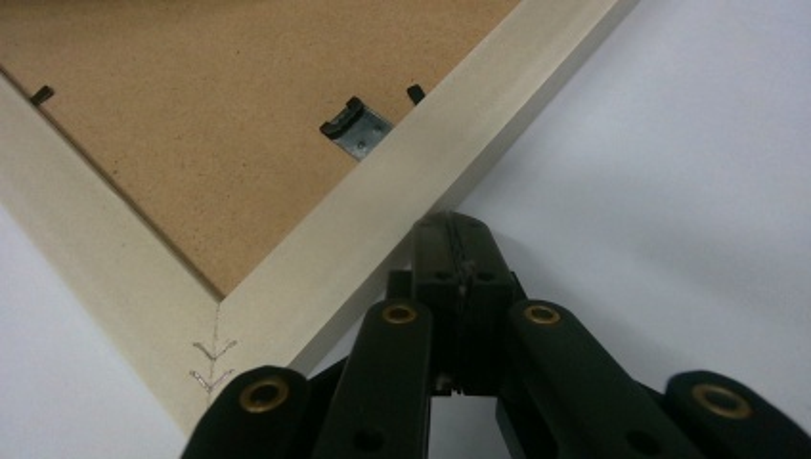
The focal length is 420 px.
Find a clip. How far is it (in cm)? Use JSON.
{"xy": [354, 125], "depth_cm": 15.6}
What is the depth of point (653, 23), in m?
0.166
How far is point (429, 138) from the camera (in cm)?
13.2
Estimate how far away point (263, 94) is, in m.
0.171
